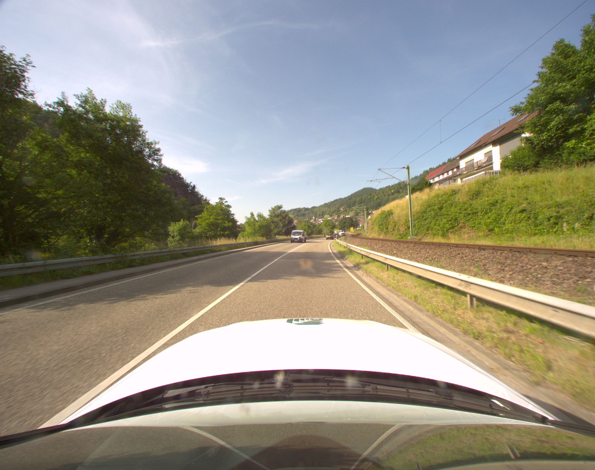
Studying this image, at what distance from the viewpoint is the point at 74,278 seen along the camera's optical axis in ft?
23.5

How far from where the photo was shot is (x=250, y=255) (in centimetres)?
1581

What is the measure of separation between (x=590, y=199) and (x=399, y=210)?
69.6ft

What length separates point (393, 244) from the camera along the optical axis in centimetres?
1481

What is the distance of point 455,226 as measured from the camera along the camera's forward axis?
806 inches

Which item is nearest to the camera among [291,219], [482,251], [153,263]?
[482,251]

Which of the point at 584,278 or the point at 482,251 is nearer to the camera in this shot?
the point at 584,278

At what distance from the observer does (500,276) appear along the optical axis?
5.82m

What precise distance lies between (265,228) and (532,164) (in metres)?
32.4

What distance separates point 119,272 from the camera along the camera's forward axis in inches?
318

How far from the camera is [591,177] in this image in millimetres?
12836

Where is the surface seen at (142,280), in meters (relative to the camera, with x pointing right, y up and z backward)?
(-5.20, -1.49, -7.27)

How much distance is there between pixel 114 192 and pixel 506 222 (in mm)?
25527

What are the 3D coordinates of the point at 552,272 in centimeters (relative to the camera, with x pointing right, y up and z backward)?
(567, -87, -503)

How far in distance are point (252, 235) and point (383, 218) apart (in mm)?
20879

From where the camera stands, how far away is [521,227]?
15110mm

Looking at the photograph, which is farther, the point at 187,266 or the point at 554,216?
the point at 554,216

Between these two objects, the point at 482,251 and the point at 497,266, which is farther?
the point at 482,251

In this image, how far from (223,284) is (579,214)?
58.5 ft

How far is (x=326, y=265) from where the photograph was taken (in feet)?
35.8

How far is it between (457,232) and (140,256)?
23524 millimetres

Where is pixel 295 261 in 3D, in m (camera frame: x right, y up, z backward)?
(-0.36, -1.56, -12.83)

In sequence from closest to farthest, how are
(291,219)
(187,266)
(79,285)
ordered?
(79,285), (187,266), (291,219)
